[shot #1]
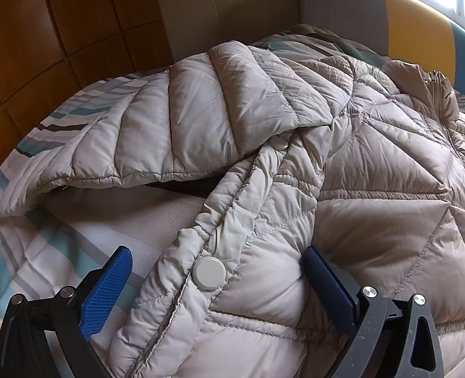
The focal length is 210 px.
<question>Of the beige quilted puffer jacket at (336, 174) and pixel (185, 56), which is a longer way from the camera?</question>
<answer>pixel (185, 56)</answer>
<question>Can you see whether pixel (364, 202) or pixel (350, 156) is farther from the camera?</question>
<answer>pixel (350, 156)</answer>
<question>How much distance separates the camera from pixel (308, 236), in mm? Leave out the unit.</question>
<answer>116</answer>
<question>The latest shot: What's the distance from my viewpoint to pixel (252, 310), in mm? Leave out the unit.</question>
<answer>85</answer>
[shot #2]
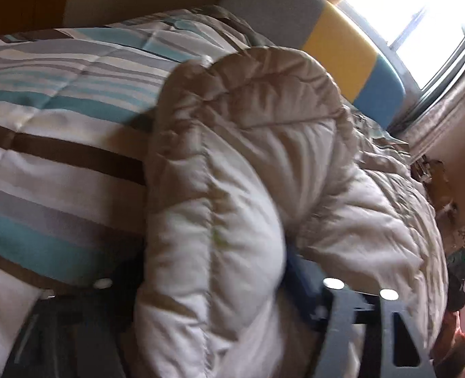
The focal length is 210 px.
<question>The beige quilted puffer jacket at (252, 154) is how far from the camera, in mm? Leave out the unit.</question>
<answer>101</answer>
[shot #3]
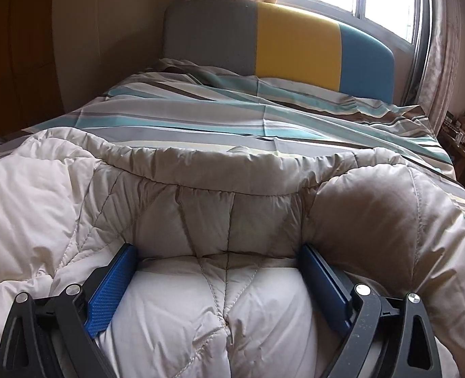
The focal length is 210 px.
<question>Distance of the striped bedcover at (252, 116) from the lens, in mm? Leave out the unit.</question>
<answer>437</answer>
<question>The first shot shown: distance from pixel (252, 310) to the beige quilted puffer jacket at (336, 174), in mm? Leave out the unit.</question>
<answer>102</answer>
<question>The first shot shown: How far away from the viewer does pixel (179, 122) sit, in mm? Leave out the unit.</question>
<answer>143</answer>
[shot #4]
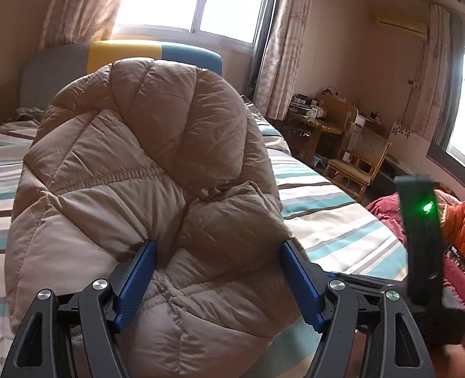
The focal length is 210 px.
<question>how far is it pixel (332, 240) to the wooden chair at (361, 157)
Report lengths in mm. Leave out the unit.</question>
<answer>1569</answer>
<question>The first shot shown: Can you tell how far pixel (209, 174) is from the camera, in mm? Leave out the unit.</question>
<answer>143</answer>
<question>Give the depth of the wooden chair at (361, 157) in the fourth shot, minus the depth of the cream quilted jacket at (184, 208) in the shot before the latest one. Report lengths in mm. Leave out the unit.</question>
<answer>1434</answer>
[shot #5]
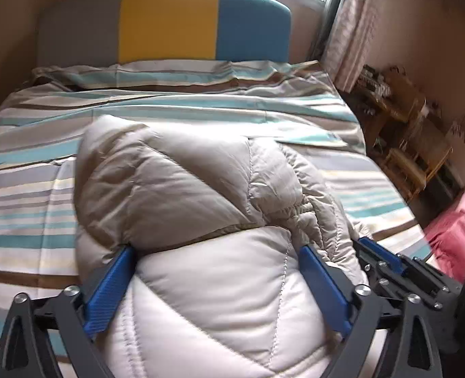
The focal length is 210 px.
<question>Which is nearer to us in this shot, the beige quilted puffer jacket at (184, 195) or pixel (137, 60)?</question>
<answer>beige quilted puffer jacket at (184, 195)</answer>
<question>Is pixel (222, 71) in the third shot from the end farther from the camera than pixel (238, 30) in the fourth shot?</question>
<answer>no</answer>
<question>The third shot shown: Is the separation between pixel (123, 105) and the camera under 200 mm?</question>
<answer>no</answer>
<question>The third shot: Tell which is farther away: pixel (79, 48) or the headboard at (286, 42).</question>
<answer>pixel (79, 48)</answer>
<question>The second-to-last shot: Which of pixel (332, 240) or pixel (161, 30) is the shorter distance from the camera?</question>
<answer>pixel (332, 240)</answer>
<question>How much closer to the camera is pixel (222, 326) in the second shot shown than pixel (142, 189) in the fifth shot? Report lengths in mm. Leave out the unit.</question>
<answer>41</answer>
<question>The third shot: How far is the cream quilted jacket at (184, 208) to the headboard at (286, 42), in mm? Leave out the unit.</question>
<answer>853</answer>
